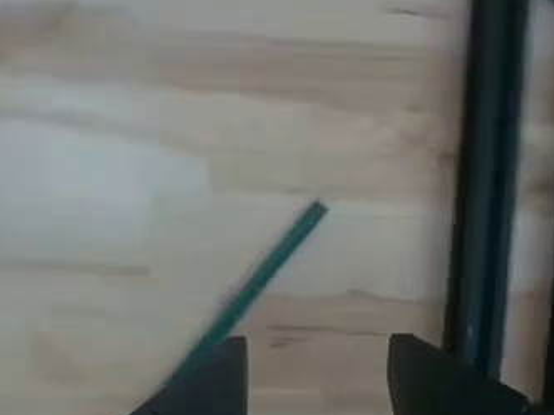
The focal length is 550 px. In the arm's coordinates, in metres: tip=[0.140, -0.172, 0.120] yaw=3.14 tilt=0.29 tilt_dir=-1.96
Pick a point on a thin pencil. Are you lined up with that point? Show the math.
Thin pencil: at (266, 273)
Where the gripper would land: (256, 274)
Offset right in the image ~ 0.005 m
Offset up in the image ~ 0.000 m
Image right, in the arm's axes = (cos(yaw), sin(yaw)) = (cos(3.14), sin(3.14)) = (-1.000, 0.002)
Image up, in the arm's axes = (-sin(yaw), cos(yaw)) = (-0.002, -1.000)
Move = offset right * image right + offset up * image up = 0.005 * (-1.000, 0.002) + 0.000 * (-0.002, -1.000) = (-0.005, 0.000) m
Target = tip + move = (0.140, -0.172) + (-0.005, 0.000) = (0.135, -0.172) m
Distance to move = sqrt((-0.005)**2 + 0.000**2) = 0.005 m
Lined up (within 0.02 m)? 0.005 < 0.02, so yes
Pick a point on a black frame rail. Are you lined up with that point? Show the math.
Black frame rail: at (492, 174)
Where the gripper would land: (256, 274)
Offset right in the image ~ 0.107 m
Offset up in the image ~ 0.045 m
Image right, in the arm's axes = (cos(yaw), sin(yaw)) = (cos(3.14), sin(3.14)) = (-1.000, 0.002)
Image up, in the arm's axes = (-sin(yaw), cos(yaw)) = (-0.002, -1.000)
Move = offset right * image right + offset up * image up = 0.107 * (-1.000, 0.002) + 0.045 * (-0.002, -1.000) = (-0.107, -0.045) m
Target = tip + move = (0.140, -0.172) + (-0.107, -0.045) = (0.033, -0.217) m
Distance to move = sqrt((-0.107)**2 + (-0.045)**2) = 0.116 m
Lined up (within 0.02 m)? 0.116 >= 0.02, so no
